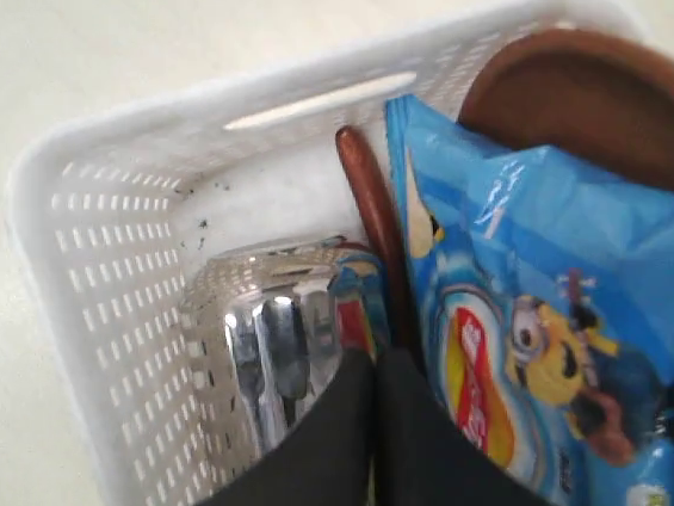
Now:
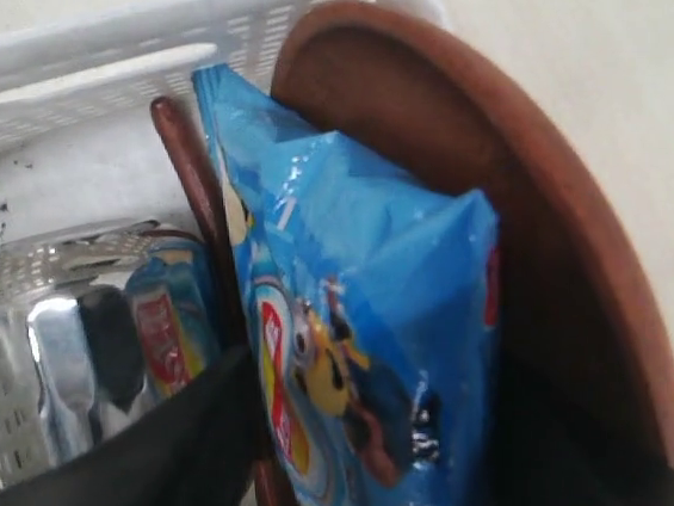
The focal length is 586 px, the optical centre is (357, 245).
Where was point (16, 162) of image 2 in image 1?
[216, 185]
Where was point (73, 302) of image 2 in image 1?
[281, 303]
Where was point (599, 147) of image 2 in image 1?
out of view
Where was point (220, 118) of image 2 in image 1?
[413, 142]
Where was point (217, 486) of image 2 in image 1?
on the gripper
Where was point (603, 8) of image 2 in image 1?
out of view
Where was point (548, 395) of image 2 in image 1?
on the gripper
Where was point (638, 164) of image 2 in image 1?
out of view
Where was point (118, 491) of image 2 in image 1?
on the gripper
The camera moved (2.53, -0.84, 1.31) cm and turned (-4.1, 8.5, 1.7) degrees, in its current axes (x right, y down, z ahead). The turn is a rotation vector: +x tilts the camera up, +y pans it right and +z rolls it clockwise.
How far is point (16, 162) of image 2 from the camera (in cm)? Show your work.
Match in image 1: (216, 185)
Lens distortion: small
Without the rotation = (216, 185) rotated by (4.1, -8.5, -1.7) degrees = (115, 144)
Disparity in x = 115 − 16 = 99 px
Pixels from centre = 115 − 357 = -242 px
Depth = (focal length × move right − pixels from centre × move ahead) / disparity = (586 × 2.53 − (-242) × 1.31) / 99 = (1482.58 − (-317.02)) / 99 = 1799.6 / 99 = 18.2 cm
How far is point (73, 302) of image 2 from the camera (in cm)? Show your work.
Match in image 1: (281, 303)
Lens distortion: small
Without the rotation = (281, 303) rotated by (4.1, -8.5, -1.7) degrees = (192, 266)
Disparity in x = 192 − 73 = 119 px
Pixels from centre = 192 − 357 = -165 px
Depth = (focal length × move right − pixels from centre × move ahead) / disparity = (586 × 2.53 − (-165) × 1.31) / 119 = (1482.58 − (-216.15)) / 119 = 1698.73 / 119 = 14.3 cm
